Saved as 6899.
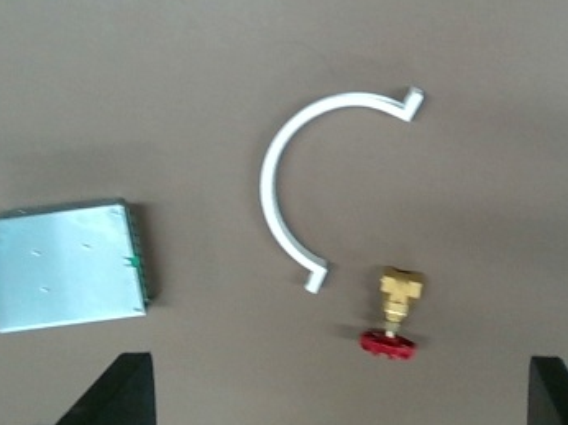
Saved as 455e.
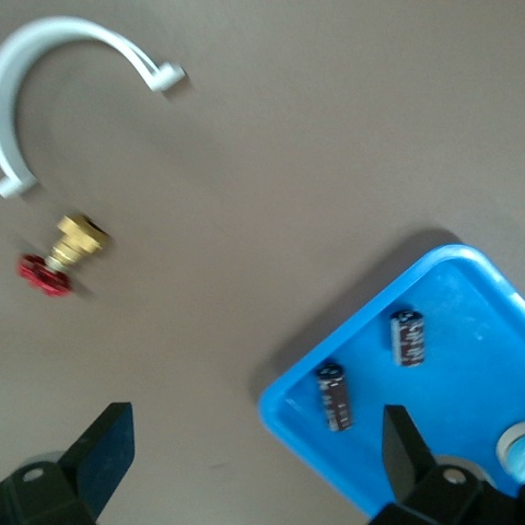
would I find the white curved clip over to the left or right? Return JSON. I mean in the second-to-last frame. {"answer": "right"}
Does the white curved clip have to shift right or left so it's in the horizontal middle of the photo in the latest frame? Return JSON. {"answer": "right"}
